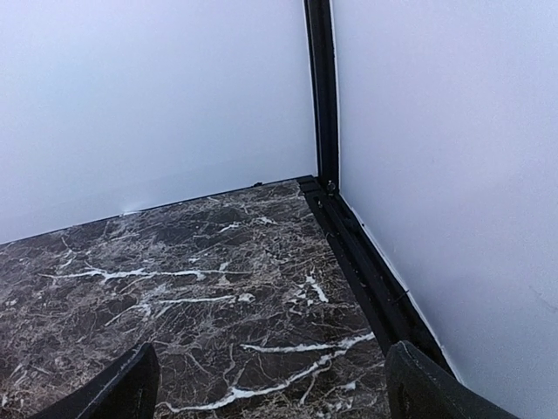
Query: To line the hand up with the black corner post at pixel x=318, y=13, how far left or right, and how far up or down?
Result: right by 6.5 centimeters; up by 18.4 centimeters
Query: From this vantage point, how far off is the black corner post at pixel x=318, y=13?
Result: 35.8 centimeters
